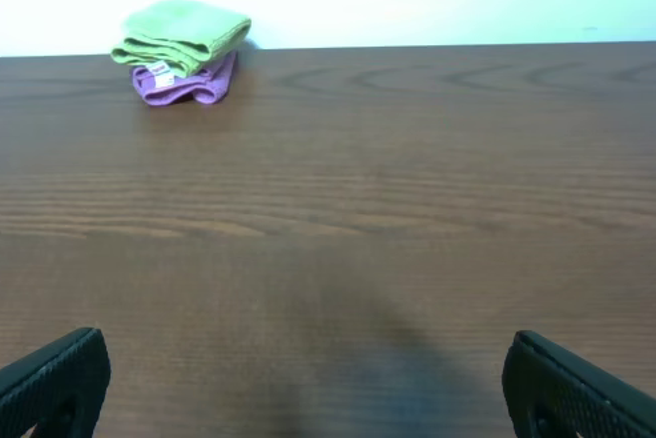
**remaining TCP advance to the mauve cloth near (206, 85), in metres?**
0.398 m along the approach axis.

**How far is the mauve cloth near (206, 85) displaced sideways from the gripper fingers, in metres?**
Roughly 0.104 m left.

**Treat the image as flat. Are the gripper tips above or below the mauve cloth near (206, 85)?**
In the image, the gripper tips are below the mauve cloth near (206, 85).

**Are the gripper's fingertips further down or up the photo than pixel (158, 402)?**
The gripper's fingertips are further up in the photo.

